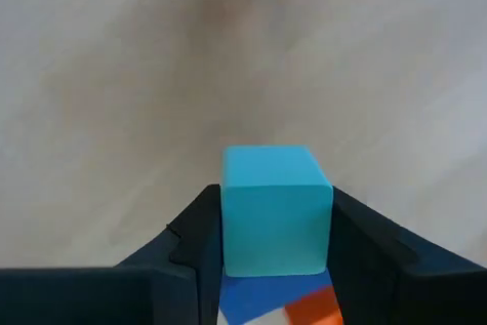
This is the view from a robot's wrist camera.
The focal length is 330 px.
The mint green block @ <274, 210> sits 2.1 cm from the gripper's fingertips.
